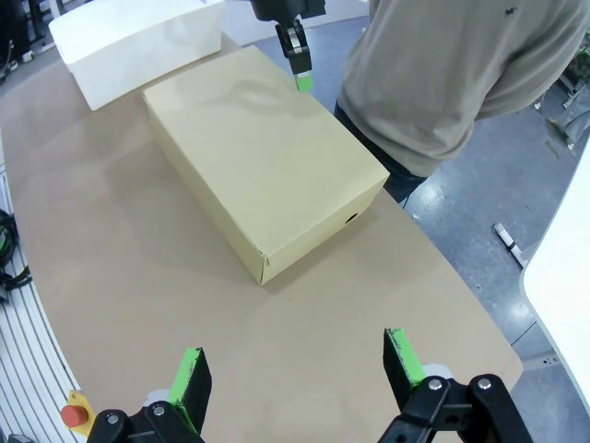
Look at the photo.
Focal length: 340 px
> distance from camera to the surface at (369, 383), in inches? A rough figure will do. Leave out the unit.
16
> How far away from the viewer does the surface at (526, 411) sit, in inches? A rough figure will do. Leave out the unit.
43
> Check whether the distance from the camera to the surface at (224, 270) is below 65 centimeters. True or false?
true
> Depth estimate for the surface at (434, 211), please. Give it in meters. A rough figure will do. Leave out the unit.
1.48
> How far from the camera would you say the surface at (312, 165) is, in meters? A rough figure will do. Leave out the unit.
0.40
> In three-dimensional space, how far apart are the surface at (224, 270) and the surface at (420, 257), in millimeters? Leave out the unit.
285
